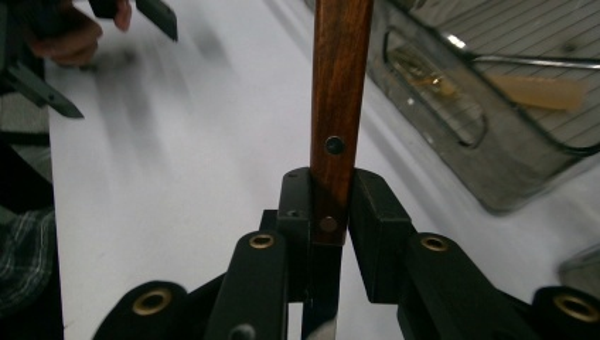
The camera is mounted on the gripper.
So how far away from us is the riveted handle at (340, 85) in this picture? Give it in centimetres. Number only. Answer: 8.1
Give me the direct distance from point (89, 258) to point (214, 153). Give it in centimetres. Number only. Answer: 11.3
Tell me how far into the scene point (89, 258) sits, measured from the camera. Give it in centimetres. Number only. Answer: 21.5
What's the camera depth reading for point (200, 208)? Give it in centimetres. Number only. Answer: 21.6
